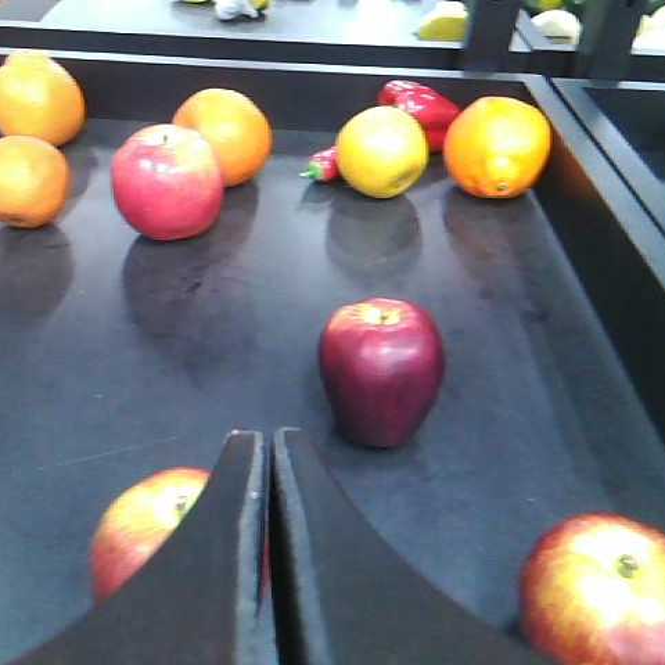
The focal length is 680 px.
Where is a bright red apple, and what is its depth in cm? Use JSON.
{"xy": [383, 363], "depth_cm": 37.7}
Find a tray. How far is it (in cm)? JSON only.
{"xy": [13, 374], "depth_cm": 46.7}
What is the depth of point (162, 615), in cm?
6.5
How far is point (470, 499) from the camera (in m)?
0.394
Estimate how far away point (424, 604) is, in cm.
6.8
